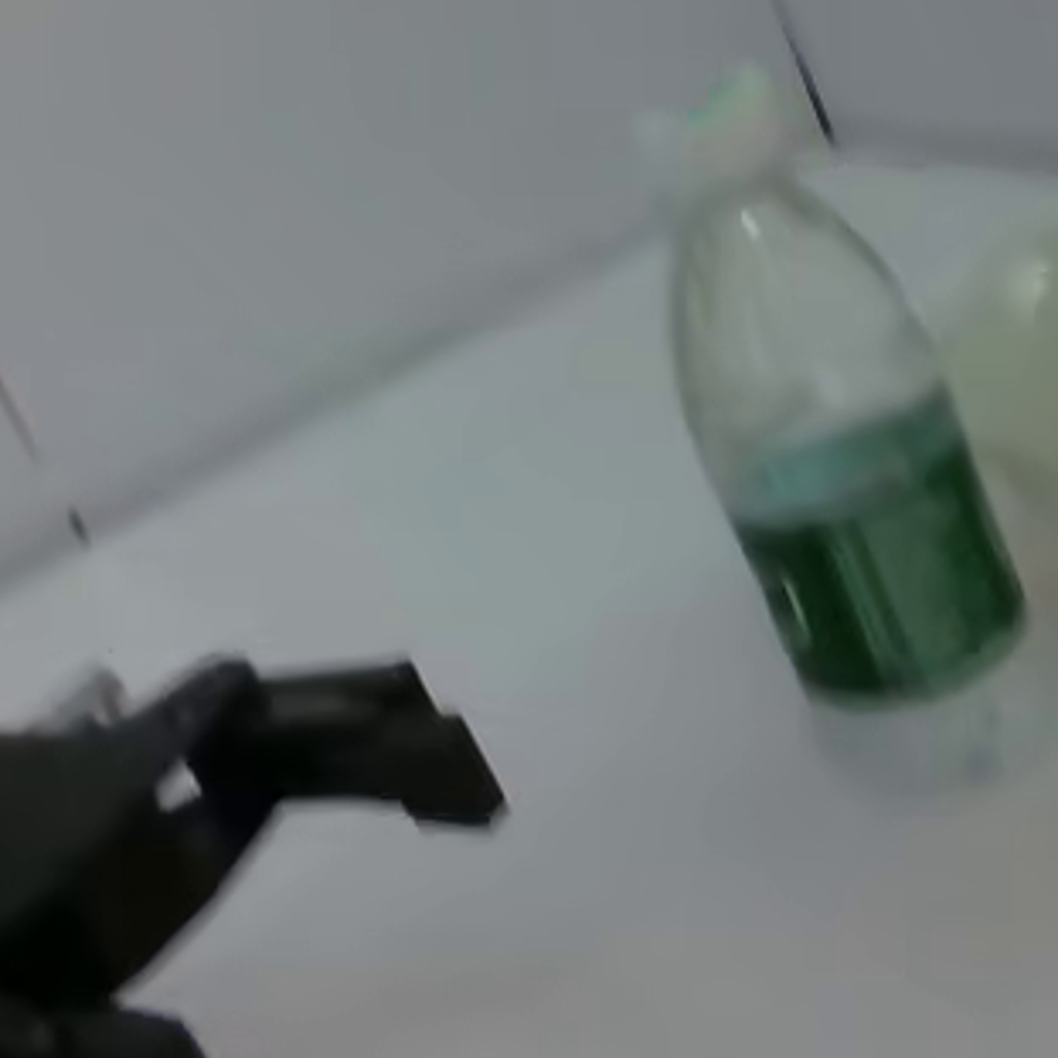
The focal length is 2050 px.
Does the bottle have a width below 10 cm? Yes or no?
yes

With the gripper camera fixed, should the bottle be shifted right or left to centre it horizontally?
left

